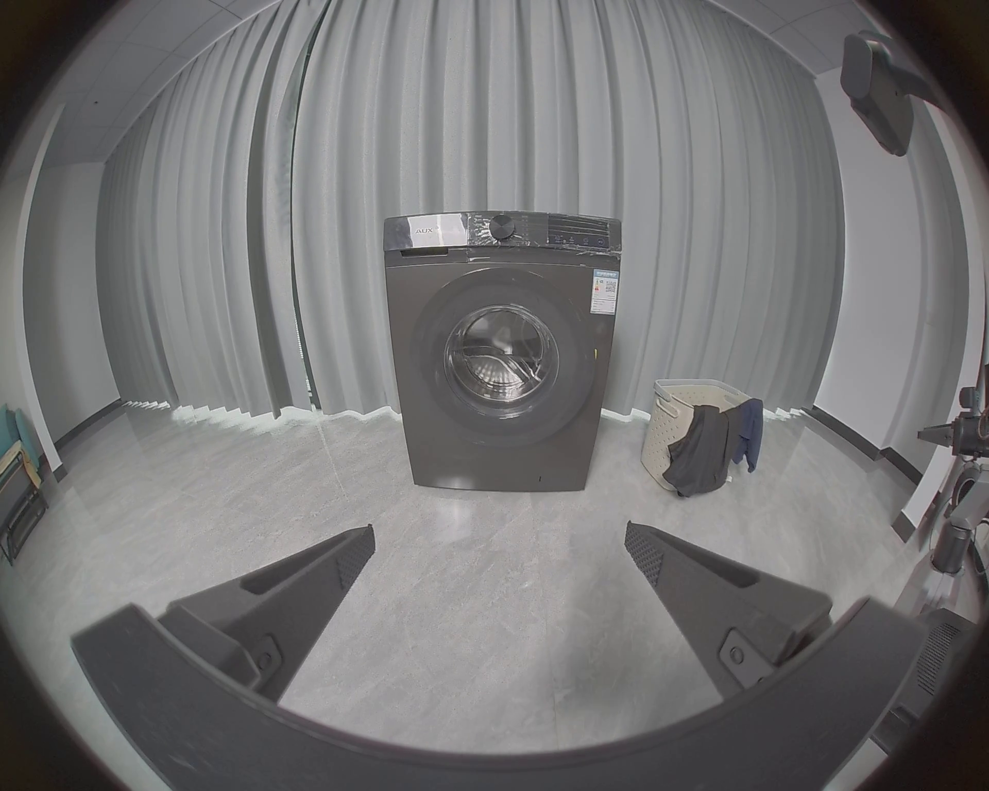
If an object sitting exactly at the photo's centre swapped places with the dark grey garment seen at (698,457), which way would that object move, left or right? right
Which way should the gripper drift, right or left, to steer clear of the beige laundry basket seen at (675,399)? left
